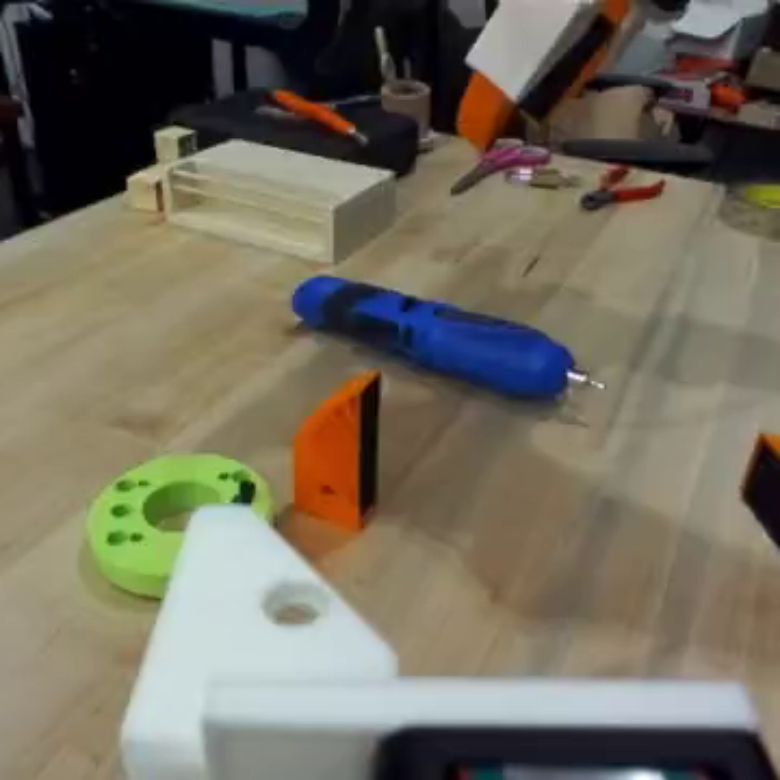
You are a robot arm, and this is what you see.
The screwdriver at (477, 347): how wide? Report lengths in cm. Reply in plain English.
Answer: The real width of the screwdriver at (477, 347) is roughly 4.3 cm.
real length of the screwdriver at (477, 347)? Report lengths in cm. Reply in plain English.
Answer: From one end to the other, the screwdriver at (477, 347) is roughly 22.0 cm.
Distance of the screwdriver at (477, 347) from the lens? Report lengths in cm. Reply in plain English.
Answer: The screwdriver at (477, 347) lies at roughly 50.0 cm from the camera.
